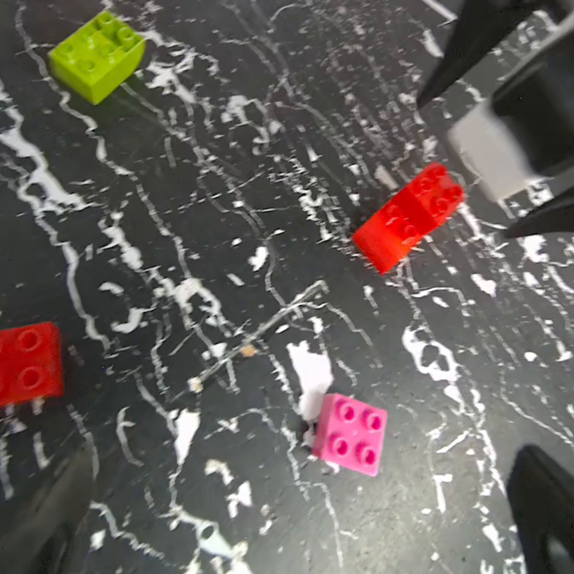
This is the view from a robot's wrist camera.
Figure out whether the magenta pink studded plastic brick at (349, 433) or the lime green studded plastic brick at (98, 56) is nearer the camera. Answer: The magenta pink studded plastic brick
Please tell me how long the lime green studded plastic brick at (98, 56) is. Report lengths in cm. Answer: 5.2 cm
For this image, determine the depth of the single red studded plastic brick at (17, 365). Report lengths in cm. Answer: 20.1 cm
